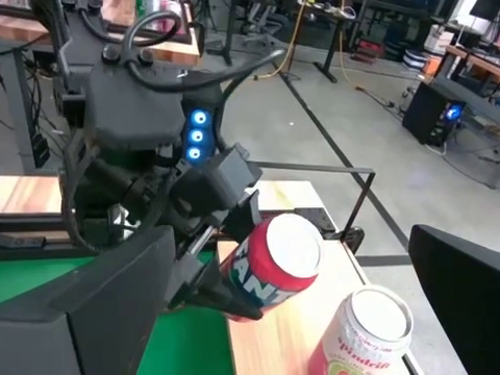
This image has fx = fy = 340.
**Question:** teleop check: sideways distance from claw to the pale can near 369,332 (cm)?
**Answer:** Probably 7.0 cm to the right.

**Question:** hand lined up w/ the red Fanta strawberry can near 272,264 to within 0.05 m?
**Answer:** No

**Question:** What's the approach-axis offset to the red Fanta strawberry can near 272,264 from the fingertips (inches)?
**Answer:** Close to 4.8 in.

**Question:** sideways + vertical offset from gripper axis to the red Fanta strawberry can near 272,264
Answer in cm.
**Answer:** Move the gripper 0.8 cm to the left and 8.9 cm down.

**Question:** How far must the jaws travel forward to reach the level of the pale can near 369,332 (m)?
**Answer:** The pale can near 369,332 is 0.115 m ahead.

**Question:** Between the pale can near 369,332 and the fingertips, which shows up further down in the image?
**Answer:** The pale can near 369,332 is further down in the image.

